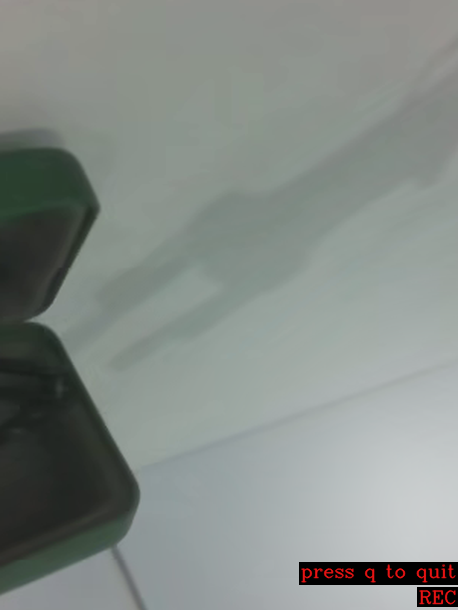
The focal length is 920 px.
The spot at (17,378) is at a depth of 0.234 m.
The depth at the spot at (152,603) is 0.440 m.
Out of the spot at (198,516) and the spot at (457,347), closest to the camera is the spot at (198,516).
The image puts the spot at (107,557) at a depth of 0.447 m.
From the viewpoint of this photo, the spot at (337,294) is 0.394 m away.
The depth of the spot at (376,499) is 0.505 m.
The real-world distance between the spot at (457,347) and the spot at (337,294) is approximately 0.194 m.
